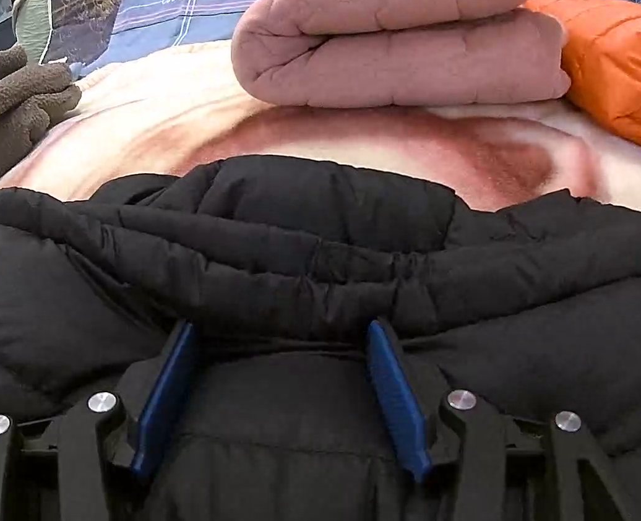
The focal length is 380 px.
From the camera's point of view, is the folded pink quilted garment seen at 400,34 more than 13 centimeters away?
yep

Tell me which of the spot at 526,25 and the black puffer jacket seen at 289,263 sits nearer to the lens.
the black puffer jacket seen at 289,263

Say which is more distant from the camera: the spot at 245,143 or the spot at 241,372.
the spot at 245,143

What's the camera depth reading for the spot at 438,261? A rough figure will do.
12 centimeters

Compared with the spot at 499,130, is the spot at 409,314 farther from the camera?
nope

How far into the scene is the spot at 72,39, counting from the camera? A rough figure will do.
89 centimeters

Can you measure the folded pink quilted garment seen at 400,34 to the black puffer jacket seen at 289,263? A rough figure will do.
17 centimeters

